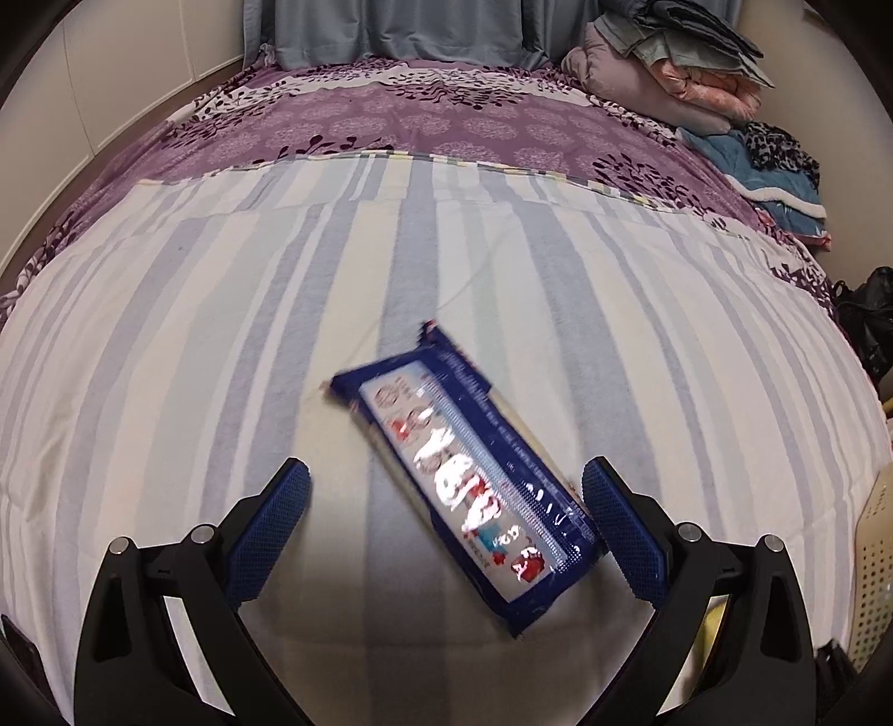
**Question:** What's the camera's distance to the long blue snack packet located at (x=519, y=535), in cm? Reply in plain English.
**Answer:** The long blue snack packet located at (x=519, y=535) sits 9.5 cm from the camera.

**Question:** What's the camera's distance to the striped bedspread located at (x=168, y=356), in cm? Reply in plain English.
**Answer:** The striped bedspread located at (x=168, y=356) sits 14.1 cm from the camera.

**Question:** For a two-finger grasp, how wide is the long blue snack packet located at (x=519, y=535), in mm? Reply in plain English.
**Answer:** The real-world width of the long blue snack packet located at (x=519, y=535) is close to 42 mm.

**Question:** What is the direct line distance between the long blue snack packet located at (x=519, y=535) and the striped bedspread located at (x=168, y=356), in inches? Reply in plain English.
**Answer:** In the real scene, the long blue snack packet located at (x=519, y=535) and the striped bedspread located at (x=168, y=356) are separated by 7.3 in, point to point.

